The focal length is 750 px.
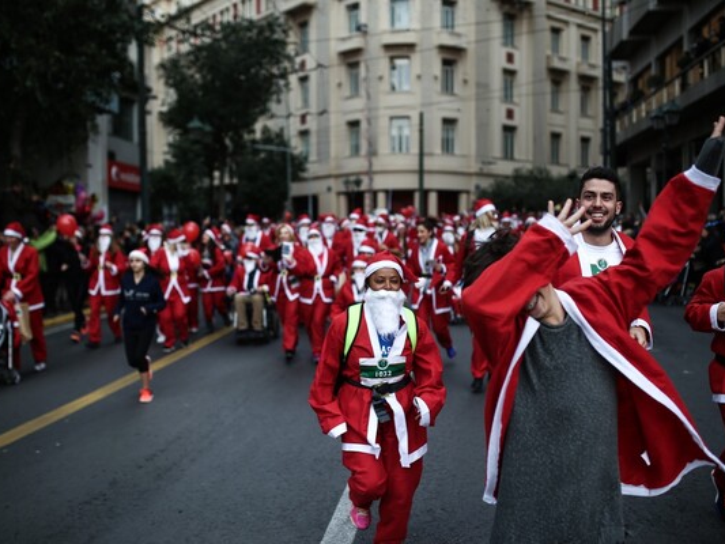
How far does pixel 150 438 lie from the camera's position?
266 inches

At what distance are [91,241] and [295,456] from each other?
40.8 ft

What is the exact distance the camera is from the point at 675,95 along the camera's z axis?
893 inches

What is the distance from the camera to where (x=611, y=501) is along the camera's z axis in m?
2.90

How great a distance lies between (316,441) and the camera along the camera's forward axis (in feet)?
21.5

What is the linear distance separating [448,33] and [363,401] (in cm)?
3608

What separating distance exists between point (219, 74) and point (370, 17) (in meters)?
9.54

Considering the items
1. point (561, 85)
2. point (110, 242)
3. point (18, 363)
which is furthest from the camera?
point (561, 85)

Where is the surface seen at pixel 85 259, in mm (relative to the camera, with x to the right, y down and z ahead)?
(-5548, -258, 15129)

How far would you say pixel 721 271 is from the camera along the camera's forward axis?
4607 mm

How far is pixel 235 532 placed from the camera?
4552 mm

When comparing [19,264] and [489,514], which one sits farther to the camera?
[19,264]

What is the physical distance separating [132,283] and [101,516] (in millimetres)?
4472

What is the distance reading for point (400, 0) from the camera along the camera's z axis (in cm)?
3446

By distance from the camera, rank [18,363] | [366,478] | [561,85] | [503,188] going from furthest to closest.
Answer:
[561,85] → [503,188] → [18,363] → [366,478]

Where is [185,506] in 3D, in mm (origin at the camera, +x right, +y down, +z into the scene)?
(-1172, 1555, 5011)

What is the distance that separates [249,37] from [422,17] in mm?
8926

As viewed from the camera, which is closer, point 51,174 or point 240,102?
point 51,174

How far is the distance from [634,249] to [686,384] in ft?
20.6

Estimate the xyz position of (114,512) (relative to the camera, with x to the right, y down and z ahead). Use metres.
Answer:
(-1.62, 1.57, 4.94)

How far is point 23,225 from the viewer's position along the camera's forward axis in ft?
54.0

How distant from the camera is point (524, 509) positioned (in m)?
2.84

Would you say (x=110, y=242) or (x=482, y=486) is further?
(x=110, y=242)
